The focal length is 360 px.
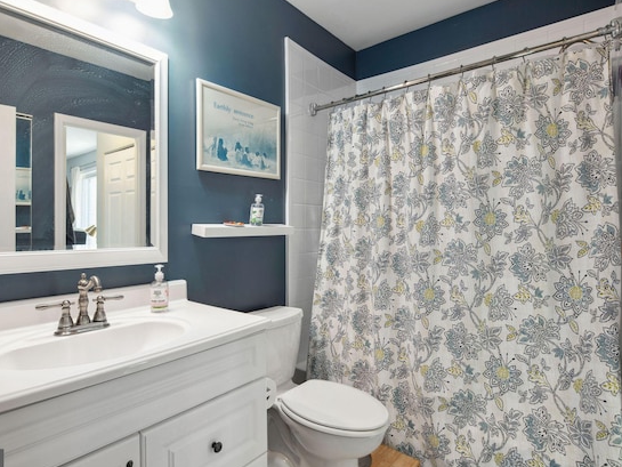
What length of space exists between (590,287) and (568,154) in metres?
0.51

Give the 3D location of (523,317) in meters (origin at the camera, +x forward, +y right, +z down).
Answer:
(1.55, 0.87, 0.35)

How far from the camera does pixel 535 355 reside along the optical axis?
153 centimetres

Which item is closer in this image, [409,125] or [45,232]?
[45,232]

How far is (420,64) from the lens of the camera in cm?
239

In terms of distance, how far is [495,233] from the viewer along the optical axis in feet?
5.29

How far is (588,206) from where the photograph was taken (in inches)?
56.9

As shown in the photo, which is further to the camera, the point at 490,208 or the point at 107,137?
the point at 490,208

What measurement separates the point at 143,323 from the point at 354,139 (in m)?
1.43

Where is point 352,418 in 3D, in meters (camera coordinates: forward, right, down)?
(1.46, 0.16, 0.73)

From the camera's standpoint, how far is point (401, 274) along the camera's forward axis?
6.12 feet

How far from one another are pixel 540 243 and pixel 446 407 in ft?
2.71

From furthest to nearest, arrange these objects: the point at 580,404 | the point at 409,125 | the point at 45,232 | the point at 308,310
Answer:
the point at 308,310
the point at 409,125
the point at 580,404
the point at 45,232

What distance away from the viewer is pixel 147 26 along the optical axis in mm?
1385

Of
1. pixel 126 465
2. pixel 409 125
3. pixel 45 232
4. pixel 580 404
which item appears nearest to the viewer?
pixel 126 465

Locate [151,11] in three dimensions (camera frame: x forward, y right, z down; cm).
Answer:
(129, -58, -81)

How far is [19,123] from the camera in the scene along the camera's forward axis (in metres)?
1.05

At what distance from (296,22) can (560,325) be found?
201cm

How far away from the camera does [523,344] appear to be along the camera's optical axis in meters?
1.55

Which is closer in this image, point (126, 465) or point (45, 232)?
point (126, 465)

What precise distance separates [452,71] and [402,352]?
1368 mm

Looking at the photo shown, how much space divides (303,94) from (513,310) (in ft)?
5.11

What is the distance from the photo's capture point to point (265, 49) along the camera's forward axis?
75.0 inches
